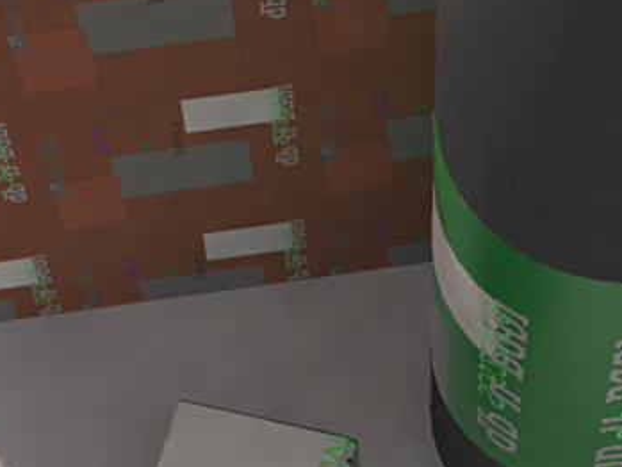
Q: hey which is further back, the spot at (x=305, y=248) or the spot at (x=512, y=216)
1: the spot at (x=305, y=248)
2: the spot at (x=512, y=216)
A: 1
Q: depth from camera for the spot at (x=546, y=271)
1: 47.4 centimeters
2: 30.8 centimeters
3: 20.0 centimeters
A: 1
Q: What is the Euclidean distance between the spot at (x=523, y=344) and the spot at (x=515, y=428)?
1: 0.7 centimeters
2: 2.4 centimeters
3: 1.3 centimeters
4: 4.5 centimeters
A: 4
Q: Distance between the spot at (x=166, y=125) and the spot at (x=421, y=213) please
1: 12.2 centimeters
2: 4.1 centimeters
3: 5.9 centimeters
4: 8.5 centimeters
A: 4
